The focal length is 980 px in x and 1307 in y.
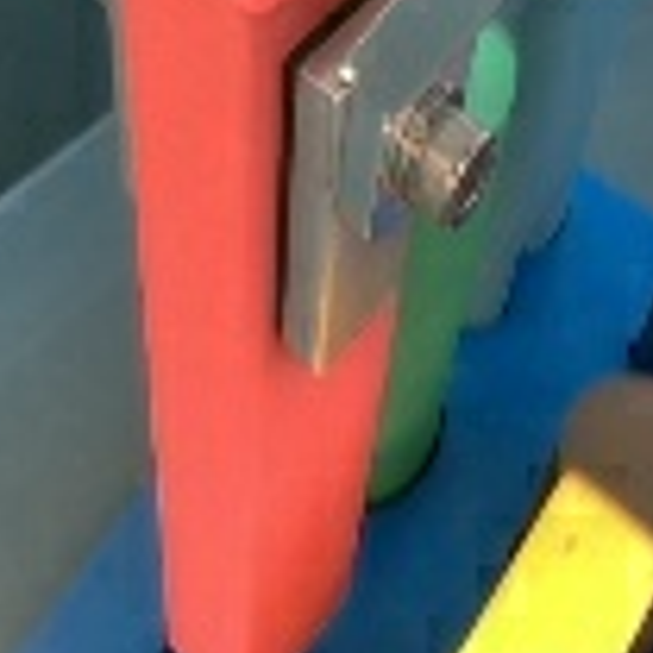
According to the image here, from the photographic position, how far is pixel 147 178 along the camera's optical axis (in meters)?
0.138

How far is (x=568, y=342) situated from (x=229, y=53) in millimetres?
220

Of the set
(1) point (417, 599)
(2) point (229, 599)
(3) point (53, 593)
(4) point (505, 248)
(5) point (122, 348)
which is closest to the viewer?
(2) point (229, 599)

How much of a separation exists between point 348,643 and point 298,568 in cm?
7.4

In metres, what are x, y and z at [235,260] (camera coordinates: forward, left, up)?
(0.131, 0.012, 0.007)

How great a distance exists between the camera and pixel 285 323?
0.463 ft

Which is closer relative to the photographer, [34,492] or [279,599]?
[279,599]

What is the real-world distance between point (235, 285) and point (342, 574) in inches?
3.95

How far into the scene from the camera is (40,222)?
0.385m

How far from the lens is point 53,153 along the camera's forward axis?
0.401m

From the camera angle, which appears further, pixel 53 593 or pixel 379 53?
pixel 53 593

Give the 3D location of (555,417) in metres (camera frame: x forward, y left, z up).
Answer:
(0.301, -0.067, -0.021)

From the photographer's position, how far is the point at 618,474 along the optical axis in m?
0.234

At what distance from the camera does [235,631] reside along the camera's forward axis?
0.191 metres

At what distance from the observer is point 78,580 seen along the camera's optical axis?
264mm

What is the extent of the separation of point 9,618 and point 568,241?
0.205 m

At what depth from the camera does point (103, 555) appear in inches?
10.59

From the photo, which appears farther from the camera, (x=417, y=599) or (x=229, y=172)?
(x=417, y=599)

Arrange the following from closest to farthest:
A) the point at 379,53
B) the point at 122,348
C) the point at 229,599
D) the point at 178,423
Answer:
the point at 379,53
the point at 178,423
the point at 229,599
the point at 122,348

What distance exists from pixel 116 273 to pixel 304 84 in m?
0.275

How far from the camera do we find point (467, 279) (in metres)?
0.244

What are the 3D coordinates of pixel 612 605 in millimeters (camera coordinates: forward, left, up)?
(163, -46, -34)

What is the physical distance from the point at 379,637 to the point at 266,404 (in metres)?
0.127
